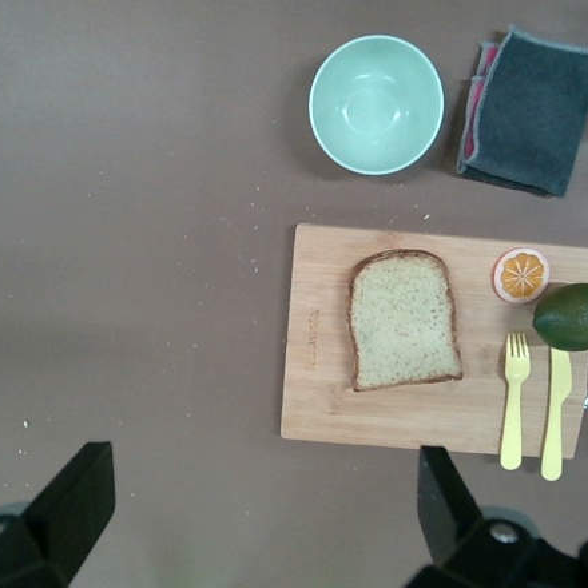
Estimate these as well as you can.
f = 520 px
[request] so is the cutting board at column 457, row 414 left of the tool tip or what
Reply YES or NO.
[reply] NO
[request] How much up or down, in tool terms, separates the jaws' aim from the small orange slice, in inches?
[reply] 0.4 up
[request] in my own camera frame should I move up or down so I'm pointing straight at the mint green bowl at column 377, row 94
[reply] up
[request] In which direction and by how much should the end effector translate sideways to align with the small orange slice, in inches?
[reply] 9.2 to the right
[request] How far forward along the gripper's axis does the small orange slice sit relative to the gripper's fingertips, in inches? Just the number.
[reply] 14.3
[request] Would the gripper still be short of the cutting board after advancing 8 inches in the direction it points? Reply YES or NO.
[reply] YES
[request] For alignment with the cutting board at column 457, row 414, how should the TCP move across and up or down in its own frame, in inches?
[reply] 7.1 to the right / 5.7 down
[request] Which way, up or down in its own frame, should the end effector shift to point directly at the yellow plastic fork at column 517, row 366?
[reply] down
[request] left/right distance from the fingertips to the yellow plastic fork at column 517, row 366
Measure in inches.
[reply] 9.3 to the right
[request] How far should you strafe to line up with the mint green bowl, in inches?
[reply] 3.3 to the right
